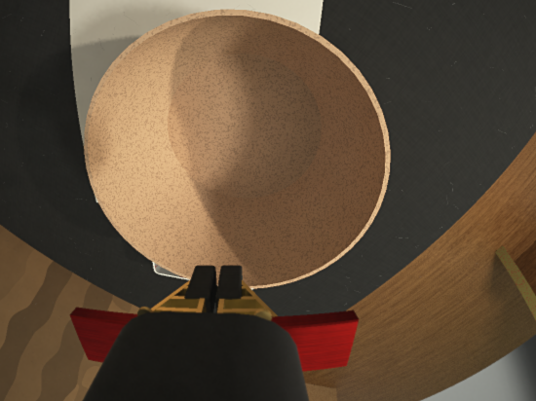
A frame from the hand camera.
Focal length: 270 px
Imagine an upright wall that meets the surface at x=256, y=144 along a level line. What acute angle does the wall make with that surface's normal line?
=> About 0°
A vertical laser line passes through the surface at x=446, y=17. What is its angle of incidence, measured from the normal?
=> About 0°
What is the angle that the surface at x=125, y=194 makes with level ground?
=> About 83°
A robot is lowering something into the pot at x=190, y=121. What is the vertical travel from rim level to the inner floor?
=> About 4.1 inches
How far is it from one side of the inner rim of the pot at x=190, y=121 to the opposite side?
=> About 8.2 inches
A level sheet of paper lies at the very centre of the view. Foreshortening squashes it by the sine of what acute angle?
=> About 57°
